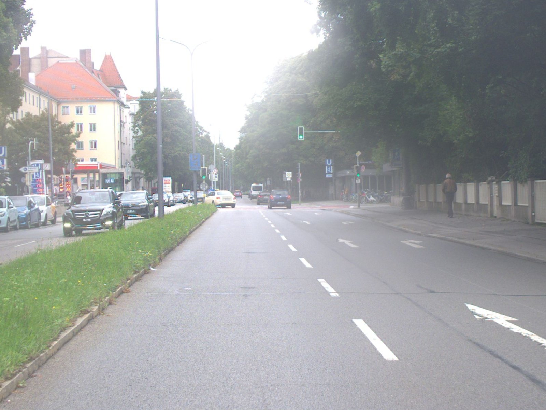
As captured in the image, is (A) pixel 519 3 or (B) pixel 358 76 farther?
(B) pixel 358 76

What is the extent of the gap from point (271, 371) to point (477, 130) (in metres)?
39.4

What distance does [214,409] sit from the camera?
26.8ft

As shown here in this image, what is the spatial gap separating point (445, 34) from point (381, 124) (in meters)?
15.8

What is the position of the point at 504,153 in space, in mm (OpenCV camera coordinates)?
(9563, -2115, 48517)

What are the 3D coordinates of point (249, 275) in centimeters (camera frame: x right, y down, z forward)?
(-41, 122, 2033)

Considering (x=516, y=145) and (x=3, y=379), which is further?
(x=516, y=145)

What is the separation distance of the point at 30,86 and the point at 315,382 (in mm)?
43481

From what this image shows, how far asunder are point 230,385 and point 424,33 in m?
26.9

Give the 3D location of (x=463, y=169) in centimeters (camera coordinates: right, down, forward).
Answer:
(919, -171, 5646)

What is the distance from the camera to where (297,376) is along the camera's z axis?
9674 millimetres

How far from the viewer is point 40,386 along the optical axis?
29.5 ft

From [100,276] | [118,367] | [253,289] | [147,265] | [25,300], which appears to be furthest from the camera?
[147,265]

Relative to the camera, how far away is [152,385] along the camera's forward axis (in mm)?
9014

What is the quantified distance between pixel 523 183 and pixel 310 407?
121 feet

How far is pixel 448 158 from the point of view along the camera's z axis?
192 feet

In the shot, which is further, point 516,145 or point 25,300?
point 516,145

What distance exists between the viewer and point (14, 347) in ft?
29.6

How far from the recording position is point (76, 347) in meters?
11.2

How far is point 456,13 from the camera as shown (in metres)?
32.4

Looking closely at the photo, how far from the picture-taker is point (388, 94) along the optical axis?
55913 millimetres

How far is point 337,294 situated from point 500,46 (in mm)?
16663

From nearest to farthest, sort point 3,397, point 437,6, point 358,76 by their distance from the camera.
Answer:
point 3,397 → point 437,6 → point 358,76
